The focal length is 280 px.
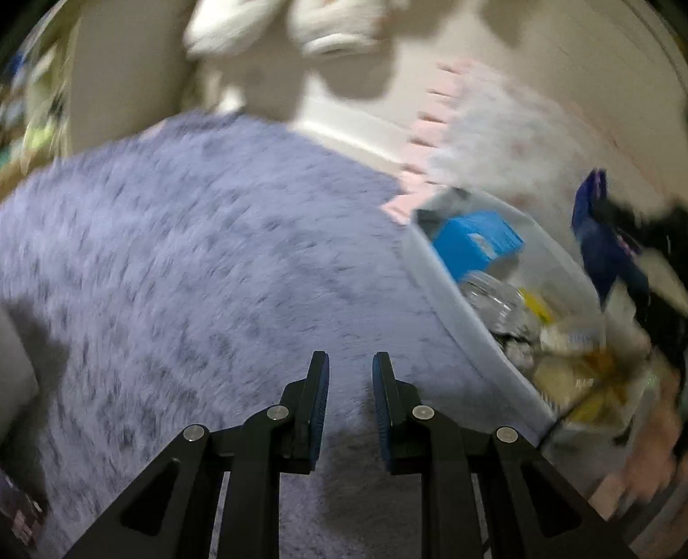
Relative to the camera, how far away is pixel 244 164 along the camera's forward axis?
14.20 inches

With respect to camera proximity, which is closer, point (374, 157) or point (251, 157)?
point (251, 157)

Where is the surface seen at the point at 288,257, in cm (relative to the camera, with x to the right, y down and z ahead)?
(-5.4, -2.2, 26.5)

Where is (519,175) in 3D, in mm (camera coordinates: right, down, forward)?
(236, -143, 300)

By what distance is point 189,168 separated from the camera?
1.037 ft

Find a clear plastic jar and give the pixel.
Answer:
[490,298]

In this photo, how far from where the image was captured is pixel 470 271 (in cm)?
23.4

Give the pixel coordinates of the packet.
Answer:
[593, 217]

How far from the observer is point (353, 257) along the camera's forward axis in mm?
292

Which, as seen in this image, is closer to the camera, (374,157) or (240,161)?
(240,161)

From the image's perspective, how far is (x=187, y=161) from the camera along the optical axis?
32.5cm

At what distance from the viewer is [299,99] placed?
465mm

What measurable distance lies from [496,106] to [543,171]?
0.359 feet

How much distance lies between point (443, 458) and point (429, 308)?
0.741 ft

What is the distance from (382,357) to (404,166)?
15.33 inches

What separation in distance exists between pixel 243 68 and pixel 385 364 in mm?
640

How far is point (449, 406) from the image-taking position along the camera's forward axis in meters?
0.20

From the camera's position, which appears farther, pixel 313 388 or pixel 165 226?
pixel 165 226

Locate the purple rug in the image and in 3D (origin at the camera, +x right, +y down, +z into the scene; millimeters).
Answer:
[189, 276], at (-136, -4, 216)

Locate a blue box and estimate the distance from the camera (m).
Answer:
(476, 240), 0.232 m

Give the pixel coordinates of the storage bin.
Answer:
(481,338)

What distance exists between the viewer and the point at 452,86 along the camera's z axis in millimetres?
323
